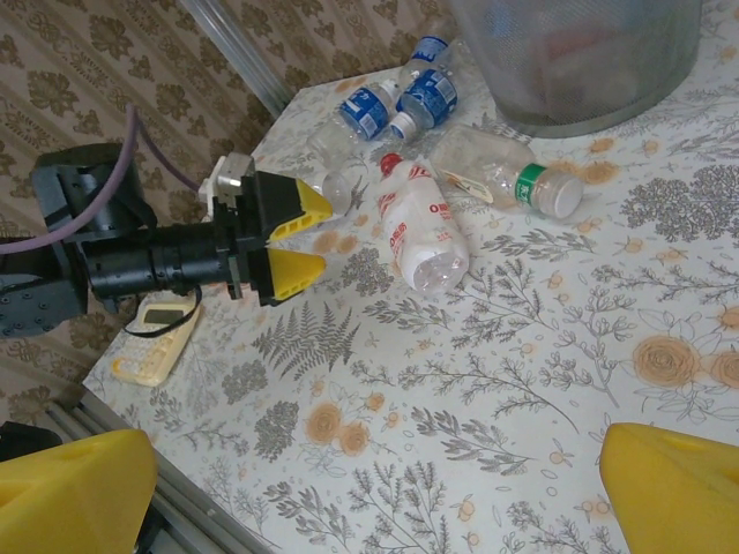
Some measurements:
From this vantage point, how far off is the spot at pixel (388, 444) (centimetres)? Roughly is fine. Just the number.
39
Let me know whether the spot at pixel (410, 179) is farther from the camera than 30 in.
No
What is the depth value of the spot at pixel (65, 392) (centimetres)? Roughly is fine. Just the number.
75
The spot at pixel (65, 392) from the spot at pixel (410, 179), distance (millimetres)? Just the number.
683
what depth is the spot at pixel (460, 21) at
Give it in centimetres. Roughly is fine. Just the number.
45
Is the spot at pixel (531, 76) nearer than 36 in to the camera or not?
Yes
